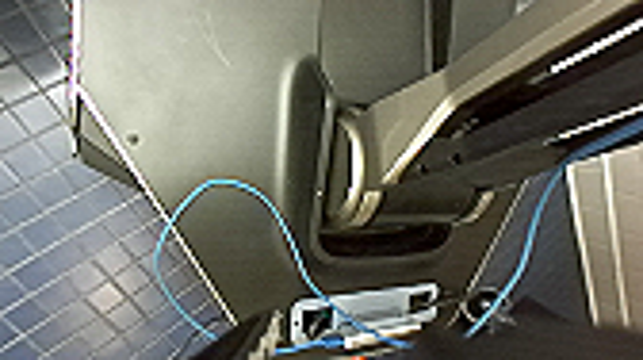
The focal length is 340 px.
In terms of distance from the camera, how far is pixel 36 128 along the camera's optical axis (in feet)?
1.766

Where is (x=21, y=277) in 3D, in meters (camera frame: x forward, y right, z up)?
(0.564, -0.491, -0.146)

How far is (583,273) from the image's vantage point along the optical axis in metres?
1.280

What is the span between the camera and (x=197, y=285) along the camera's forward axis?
2.285 ft

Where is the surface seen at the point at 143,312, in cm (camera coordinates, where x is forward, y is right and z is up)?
(65.1, -33.1, -23.4)

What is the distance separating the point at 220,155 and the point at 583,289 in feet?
5.017

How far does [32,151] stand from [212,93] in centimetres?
41.0

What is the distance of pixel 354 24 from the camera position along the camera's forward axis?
42.4 cm

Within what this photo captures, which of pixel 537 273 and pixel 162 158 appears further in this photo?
pixel 537 273

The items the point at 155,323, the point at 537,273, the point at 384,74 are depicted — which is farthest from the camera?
the point at 537,273

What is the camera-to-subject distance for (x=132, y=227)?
0.619 metres

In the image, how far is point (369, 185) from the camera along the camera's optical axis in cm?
30.5

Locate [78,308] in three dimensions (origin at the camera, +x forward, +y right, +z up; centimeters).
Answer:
(60.4, -42.3, -21.0)

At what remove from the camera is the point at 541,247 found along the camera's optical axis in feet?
3.739

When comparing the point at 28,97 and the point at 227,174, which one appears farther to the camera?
the point at 28,97

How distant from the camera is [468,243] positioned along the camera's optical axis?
1.619ft

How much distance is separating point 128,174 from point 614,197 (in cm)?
130.0

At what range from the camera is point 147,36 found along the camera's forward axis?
305mm

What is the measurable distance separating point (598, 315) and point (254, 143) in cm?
164.1

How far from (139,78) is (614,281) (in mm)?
1564

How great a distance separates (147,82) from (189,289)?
1.627 feet

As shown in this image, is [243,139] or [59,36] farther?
[59,36]

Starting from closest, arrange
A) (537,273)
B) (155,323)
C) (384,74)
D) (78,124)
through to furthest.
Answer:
(78,124) → (384,74) → (155,323) → (537,273)
